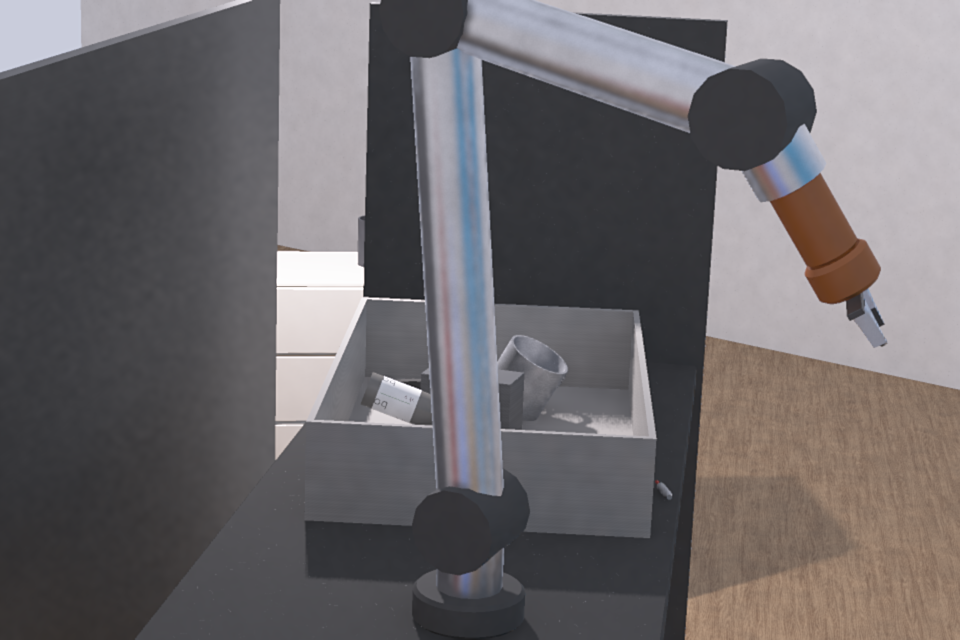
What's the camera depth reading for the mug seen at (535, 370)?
The mug seen at (535, 370) sits about 8.4 feet away.
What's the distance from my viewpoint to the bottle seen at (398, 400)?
Around 7.8 feet.
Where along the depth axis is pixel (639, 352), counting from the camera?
It's about 8.3 feet away.
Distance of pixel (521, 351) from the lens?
8.6 feet from the camera.
